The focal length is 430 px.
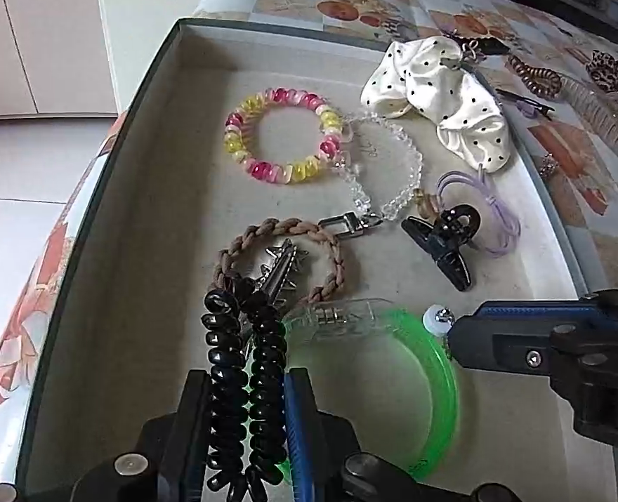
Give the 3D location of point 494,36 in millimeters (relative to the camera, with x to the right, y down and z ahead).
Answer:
(222, -247, 426)

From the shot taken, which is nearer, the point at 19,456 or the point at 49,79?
the point at 19,456

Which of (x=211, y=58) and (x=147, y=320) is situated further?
(x=211, y=58)

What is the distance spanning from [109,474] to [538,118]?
1.245 ft

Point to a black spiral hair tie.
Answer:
(244, 389)

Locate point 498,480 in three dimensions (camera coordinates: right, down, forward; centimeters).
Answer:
(7.9, 8.8, 14.3)

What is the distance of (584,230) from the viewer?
0.807 ft

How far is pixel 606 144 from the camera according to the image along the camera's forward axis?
0.325 m

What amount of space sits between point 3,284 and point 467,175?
89.7cm

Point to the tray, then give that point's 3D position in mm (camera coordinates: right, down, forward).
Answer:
(132, 184), at (-78, -30, 180)

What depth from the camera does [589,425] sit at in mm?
82

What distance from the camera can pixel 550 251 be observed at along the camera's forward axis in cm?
19.3

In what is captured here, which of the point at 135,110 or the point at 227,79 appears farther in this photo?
the point at 227,79

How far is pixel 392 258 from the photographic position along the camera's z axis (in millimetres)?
193

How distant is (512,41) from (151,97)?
431mm

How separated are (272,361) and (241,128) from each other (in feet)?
0.463

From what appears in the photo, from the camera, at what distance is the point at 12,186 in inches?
35.12

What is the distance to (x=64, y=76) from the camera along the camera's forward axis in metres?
0.873

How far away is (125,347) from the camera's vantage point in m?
0.146
